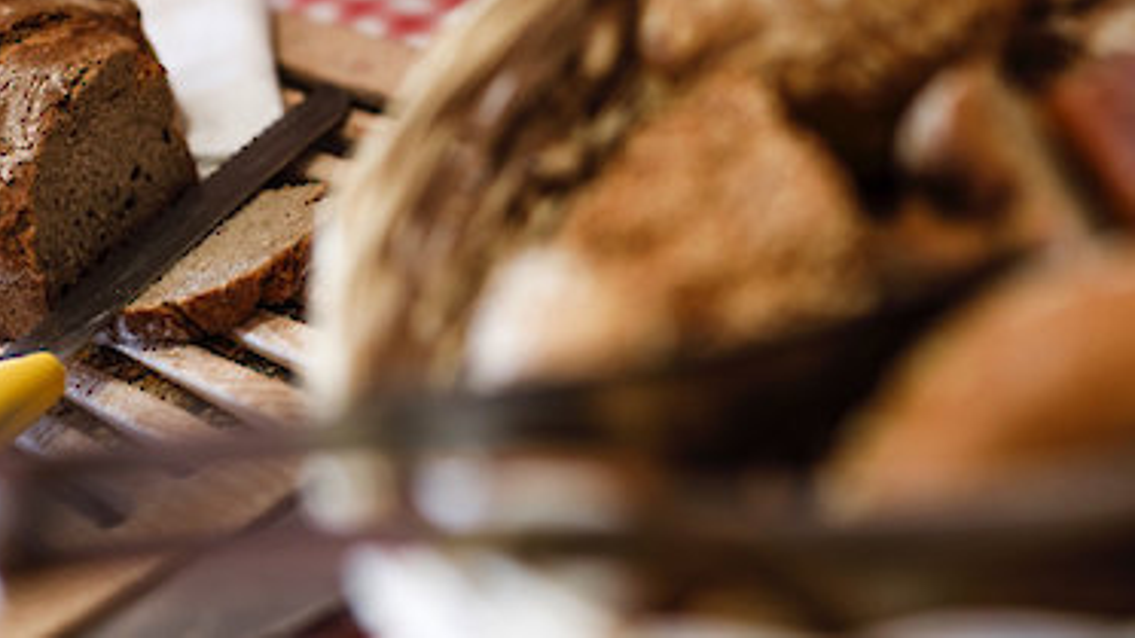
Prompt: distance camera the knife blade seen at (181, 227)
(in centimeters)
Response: 76.4cm

